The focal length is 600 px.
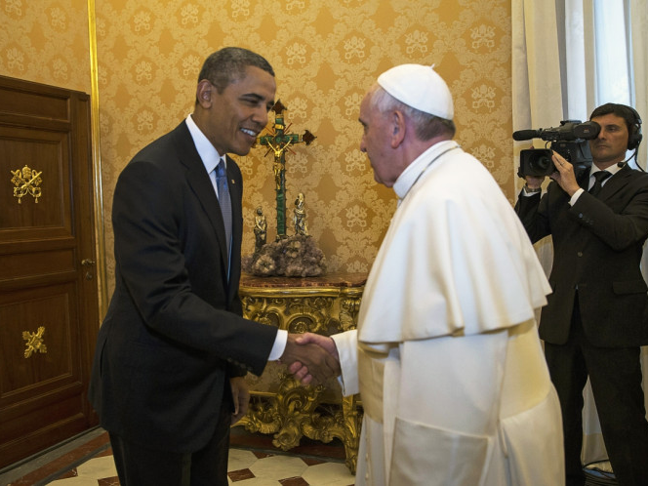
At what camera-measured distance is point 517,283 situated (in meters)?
1.58

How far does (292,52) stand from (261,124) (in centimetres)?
245

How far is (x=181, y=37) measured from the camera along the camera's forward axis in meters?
4.79

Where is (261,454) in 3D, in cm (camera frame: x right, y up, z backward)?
(-43, -143, -407)

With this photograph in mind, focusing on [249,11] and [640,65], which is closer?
[640,65]

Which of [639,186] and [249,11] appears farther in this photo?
[249,11]

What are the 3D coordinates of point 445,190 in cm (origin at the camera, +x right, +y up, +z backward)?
(32, 14, -159)

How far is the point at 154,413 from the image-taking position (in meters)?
1.88

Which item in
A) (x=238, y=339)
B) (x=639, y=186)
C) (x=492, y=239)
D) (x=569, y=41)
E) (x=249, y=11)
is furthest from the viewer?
(x=249, y=11)

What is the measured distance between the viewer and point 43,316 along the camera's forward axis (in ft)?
14.2

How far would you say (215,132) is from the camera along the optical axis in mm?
2136

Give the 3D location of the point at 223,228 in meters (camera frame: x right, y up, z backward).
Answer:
(-0.33, 0.05, -2.00)

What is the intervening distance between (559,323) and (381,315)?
1812 mm

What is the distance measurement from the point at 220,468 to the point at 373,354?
900mm

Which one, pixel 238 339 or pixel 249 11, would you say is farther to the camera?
pixel 249 11

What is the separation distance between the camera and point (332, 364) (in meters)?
2.15

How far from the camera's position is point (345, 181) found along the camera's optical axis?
14.5 feet

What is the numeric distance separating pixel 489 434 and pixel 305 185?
10.4ft

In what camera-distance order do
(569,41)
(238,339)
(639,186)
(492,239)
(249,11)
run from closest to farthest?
(492,239) < (238,339) < (639,186) < (569,41) < (249,11)

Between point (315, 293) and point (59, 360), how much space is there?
2.11m

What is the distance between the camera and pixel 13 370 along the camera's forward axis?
4093 mm

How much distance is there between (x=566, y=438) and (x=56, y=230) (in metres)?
3.69

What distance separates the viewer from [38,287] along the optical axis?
4293 mm
